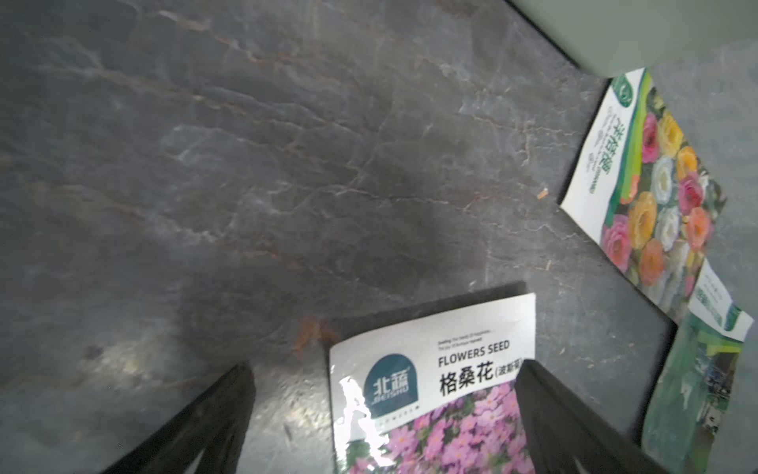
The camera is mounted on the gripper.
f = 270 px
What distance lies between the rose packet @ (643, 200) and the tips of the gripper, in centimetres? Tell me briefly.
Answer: The rose packet @ (643, 200) sits 21.9 cm from the gripper's fingertips.
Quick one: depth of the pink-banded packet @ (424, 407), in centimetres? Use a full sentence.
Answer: In camera coordinates, the pink-banded packet @ (424, 407) has a depth of 12.3 cm.
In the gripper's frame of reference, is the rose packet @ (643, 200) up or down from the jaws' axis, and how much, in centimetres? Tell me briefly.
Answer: It's 2.1 cm up.
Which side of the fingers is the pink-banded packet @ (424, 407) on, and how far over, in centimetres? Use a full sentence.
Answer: The left/right displacement of the pink-banded packet @ (424, 407) relative to the tool tip is 2.0 cm to the right.
